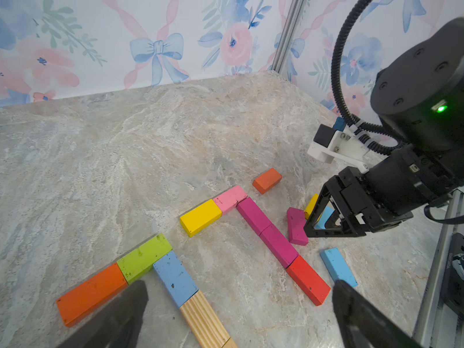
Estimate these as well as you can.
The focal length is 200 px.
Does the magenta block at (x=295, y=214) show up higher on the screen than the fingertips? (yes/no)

Yes.

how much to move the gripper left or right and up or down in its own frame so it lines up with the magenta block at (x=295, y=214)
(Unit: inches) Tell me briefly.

It's 3.9 in right and 5.1 in down.

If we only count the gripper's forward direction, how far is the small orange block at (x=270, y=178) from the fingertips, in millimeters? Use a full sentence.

The forward distance from the fingertips along the gripper's pointing direction to the small orange block at (x=270, y=178) is 289 mm.

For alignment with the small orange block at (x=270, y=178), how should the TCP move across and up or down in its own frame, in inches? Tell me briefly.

The gripper should go 2.4 in right and 3.7 in down.

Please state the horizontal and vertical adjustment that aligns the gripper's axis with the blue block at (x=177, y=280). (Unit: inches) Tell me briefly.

The gripper should go 3.1 in left and 5.1 in down.

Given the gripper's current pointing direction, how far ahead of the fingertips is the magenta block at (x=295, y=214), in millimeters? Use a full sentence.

Measured along the approach axis, the fingertips are short of the magenta block at (x=295, y=214) by 224 mm.

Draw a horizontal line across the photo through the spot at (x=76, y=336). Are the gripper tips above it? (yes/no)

Yes.

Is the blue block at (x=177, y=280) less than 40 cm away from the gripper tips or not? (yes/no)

yes

